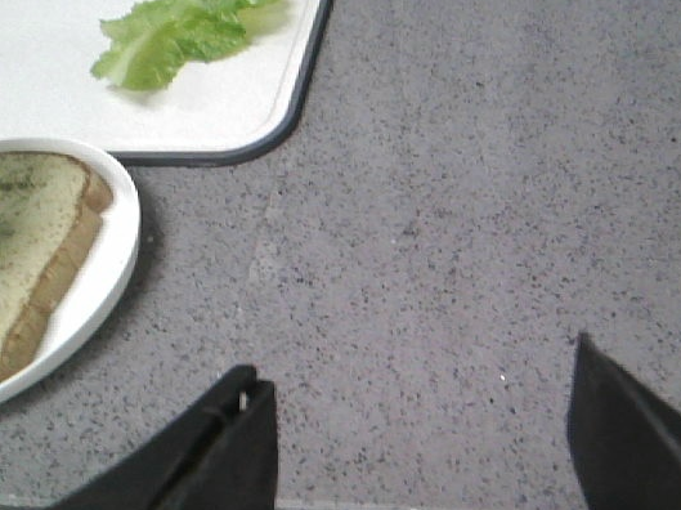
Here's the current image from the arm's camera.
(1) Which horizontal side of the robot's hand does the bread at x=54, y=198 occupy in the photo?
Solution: left
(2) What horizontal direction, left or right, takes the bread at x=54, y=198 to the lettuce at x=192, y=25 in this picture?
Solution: right
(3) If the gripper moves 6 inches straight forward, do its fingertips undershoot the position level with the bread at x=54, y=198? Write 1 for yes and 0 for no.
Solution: 1
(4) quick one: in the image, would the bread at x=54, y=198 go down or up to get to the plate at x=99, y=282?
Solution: down
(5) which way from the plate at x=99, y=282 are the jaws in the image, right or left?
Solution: right
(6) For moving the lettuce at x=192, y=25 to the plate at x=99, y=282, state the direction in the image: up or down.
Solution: down
